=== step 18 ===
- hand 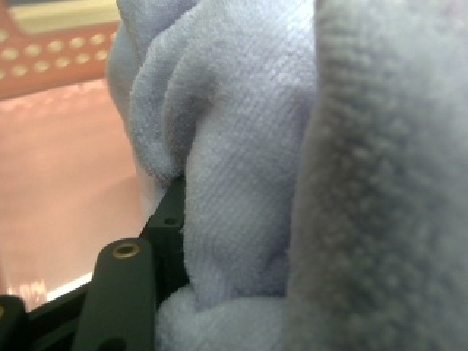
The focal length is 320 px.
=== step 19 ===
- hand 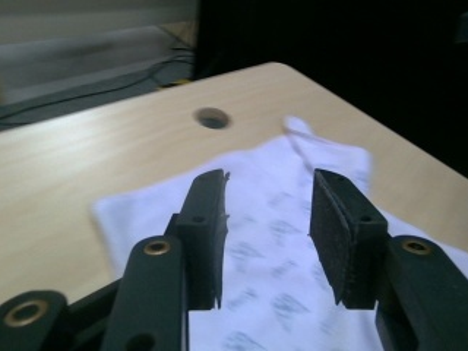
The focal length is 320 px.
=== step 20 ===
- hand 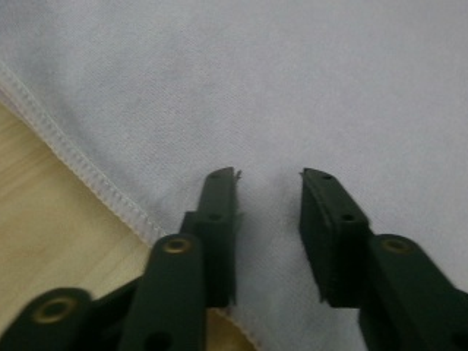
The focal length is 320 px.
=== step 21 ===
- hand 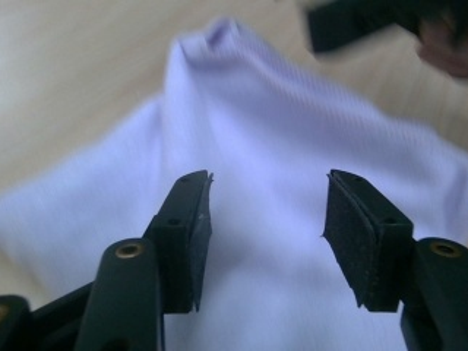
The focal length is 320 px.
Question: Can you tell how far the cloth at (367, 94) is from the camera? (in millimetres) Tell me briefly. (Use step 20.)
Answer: Estimated at 131 millimeters.

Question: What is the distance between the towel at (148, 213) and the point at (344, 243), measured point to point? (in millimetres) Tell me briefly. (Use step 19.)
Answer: My estimate is 248 millimeters.

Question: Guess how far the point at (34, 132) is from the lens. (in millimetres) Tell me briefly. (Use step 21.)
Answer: Depth: 187 millimeters.

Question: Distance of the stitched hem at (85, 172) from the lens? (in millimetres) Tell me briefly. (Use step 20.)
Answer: That's 96 millimeters.

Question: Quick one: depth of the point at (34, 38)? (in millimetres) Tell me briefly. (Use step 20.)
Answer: Approximately 118 millimeters.

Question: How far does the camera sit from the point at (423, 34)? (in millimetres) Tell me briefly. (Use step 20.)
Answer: It's roughly 159 millimeters from the lens.

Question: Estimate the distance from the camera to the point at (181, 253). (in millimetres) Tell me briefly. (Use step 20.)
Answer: 67 millimeters, roughly.

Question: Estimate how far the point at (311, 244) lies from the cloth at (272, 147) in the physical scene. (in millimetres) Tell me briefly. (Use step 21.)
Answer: I get 72 millimeters.

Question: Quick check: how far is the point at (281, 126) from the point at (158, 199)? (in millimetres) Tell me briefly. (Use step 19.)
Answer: Just about 221 millimeters.

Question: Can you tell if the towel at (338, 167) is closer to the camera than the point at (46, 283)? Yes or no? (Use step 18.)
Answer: Yes

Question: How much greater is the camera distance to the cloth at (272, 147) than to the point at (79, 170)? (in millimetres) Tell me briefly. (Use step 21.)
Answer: Looks like 46 millimeters.

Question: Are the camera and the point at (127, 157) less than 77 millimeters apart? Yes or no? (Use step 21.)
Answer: No

